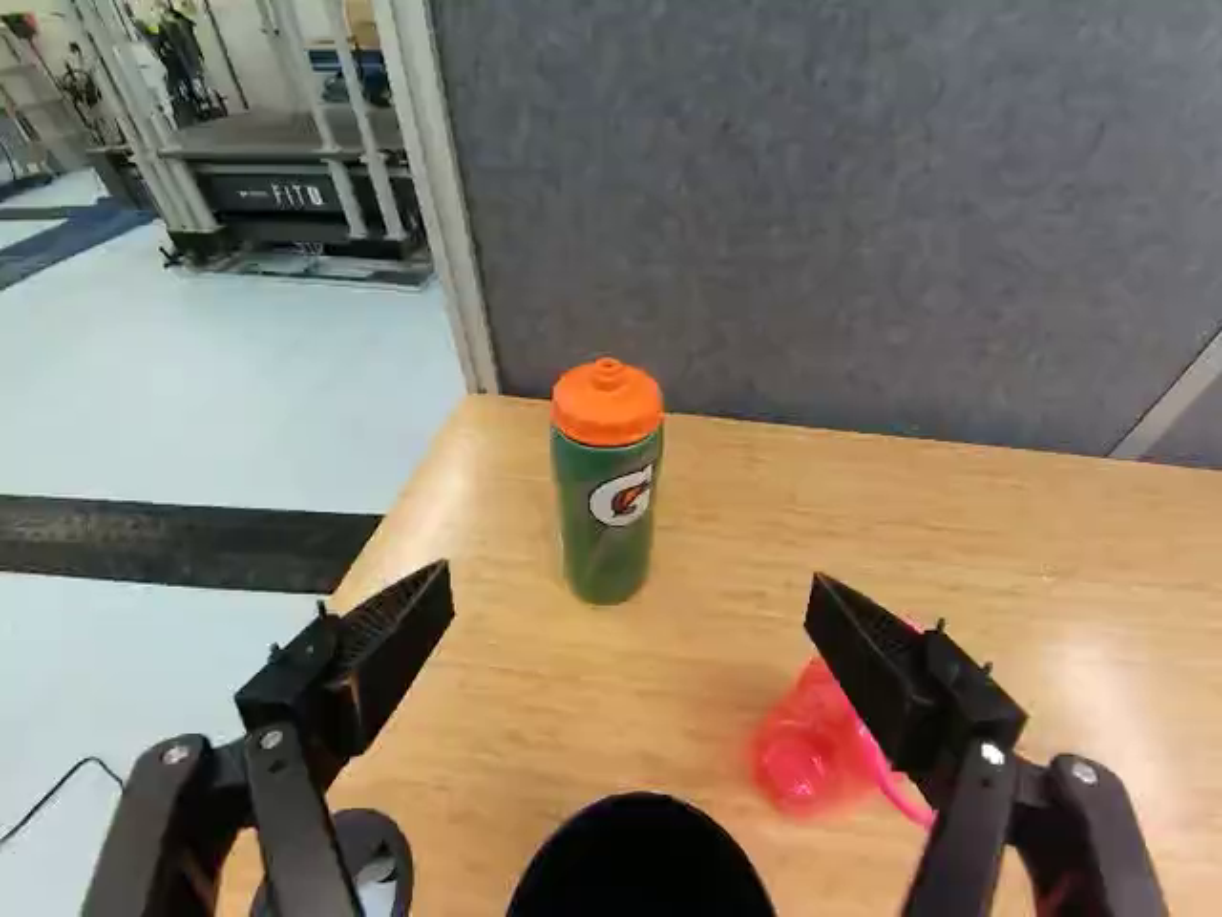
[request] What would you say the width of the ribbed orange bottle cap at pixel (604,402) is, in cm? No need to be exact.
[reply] ~7 centimeters
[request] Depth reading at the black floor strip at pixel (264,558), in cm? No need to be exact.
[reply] ~127 centimeters
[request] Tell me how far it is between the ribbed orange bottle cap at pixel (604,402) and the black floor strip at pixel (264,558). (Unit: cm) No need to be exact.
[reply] ~144 centimeters
